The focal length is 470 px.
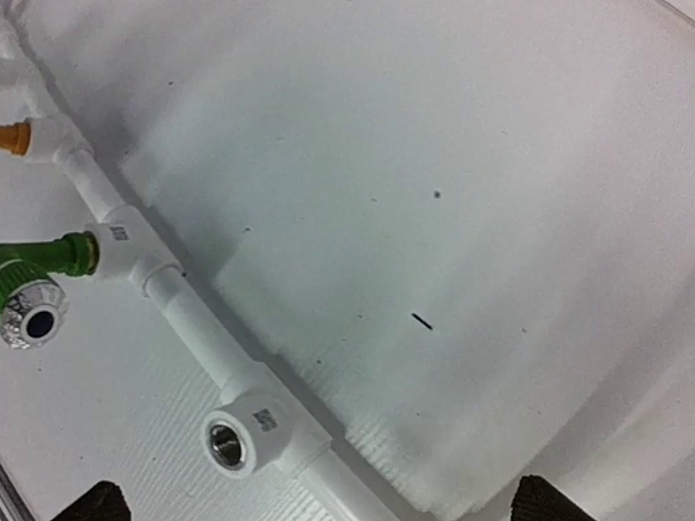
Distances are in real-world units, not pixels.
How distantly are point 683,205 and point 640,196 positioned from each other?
0.031 m

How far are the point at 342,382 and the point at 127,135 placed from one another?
10.59 inches

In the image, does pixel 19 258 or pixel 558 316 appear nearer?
pixel 19 258

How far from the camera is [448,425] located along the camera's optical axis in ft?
0.793

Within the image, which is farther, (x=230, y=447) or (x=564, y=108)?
(x=564, y=108)

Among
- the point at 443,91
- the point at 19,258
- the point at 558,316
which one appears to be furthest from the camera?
the point at 443,91

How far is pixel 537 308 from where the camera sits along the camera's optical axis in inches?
9.66

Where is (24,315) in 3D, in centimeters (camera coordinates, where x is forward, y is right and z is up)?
(18.4, -15.4, -2.5)

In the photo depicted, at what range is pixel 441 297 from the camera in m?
0.260

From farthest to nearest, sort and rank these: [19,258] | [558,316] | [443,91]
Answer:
[443,91] → [558,316] → [19,258]

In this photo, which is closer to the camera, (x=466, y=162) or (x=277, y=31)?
(x=466, y=162)

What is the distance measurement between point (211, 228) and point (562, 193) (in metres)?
0.228

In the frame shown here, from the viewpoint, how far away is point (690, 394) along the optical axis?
8.26 inches

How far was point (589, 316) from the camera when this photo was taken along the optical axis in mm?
237

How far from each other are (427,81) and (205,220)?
0.587 ft

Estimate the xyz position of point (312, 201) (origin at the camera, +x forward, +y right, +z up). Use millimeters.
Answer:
(295, -22, 37)

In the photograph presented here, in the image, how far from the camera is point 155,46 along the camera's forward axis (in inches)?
14.73

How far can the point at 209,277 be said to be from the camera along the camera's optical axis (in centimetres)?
29.9

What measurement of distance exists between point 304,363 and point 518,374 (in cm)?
12.4

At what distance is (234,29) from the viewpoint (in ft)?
1.159

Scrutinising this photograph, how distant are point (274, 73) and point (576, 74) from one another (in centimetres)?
21.7

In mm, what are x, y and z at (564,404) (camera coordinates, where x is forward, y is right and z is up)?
(229, 120, -78)

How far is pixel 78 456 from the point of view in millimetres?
291
